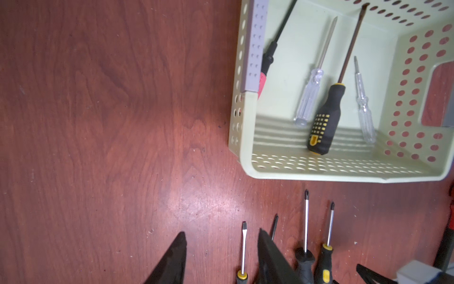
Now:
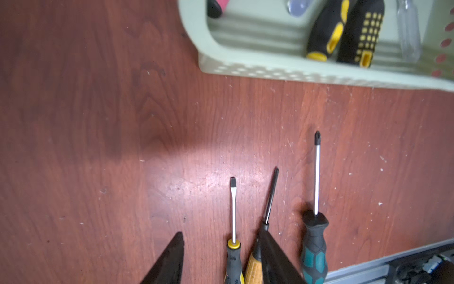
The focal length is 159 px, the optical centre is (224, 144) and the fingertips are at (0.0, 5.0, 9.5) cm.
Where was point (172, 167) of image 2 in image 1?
[201, 214]
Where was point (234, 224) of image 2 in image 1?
[243, 259]
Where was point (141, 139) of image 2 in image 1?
[183, 194]
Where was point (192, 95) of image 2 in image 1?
[221, 164]
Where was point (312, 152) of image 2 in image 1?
[303, 203]
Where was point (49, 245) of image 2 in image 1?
[104, 273]
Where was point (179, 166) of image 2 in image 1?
[206, 213]
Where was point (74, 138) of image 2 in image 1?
[138, 194]
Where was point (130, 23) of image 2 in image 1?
[186, 120]
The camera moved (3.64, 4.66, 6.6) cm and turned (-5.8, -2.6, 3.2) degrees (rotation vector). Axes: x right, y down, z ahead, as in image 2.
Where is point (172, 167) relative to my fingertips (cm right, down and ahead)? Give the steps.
Match in image 1: (201, 214)
Lens distortion: small
With the camera's turn undone = (201, 214) rotated by (5.8, 2.6, -3.2) degrees = (212, 196)
Parallax in x = 212 - 172 = 40 px
Pixels from centre = 212 - 224 = -12 px
Depth = (focal length * move right - pixels from centre * move ahead) / parallax = (159 * 3.64 - (-12) * 6.6) / 40 = (578.76 - (-79.2)) / 40 = 657.96 / 40 = 16.4 cm
Right of the camera: about -5.4 cm
Down from the camera: about 2.2 cm
Offset = (right, down, depth) - fingertips = (-5.4, 2.2, 16.4) - (0.0, 5.0, 9.5) = (-5.4, -2.8, 6.9) cm
Would closing now pinch that exact spot? no
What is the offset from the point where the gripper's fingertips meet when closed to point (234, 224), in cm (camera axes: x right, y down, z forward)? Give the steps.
Match in image 1: (243, 259)
Lens distortion: small
With the camera's turn undone = (243, 259) rotated by (5.8, 2.6, -3.2) degrees = (255, 235)
Parallax in x = 255 - 234 = 21 px
Pixels from centre = 255 - 224 = 31 px
Depth = (focal length * move right - pixels from centre * move ahead) / parallax = (159 * 3.64 - 31 * 6.6) / 21 = (578.76 - 204.6) / 21 = 374.16 / 21 = 17.8 cm
Right of the camera: about 1.1 cm
Down from the camera: about 8.4 cm
Offset = (right, down, depth) - fingertips = (1.1, 8.4, 17.8) - (0.0, 5.0, 9.5) = (1.1, 3.4, 8.3) cm
Would closing now pinch that exact spot? no
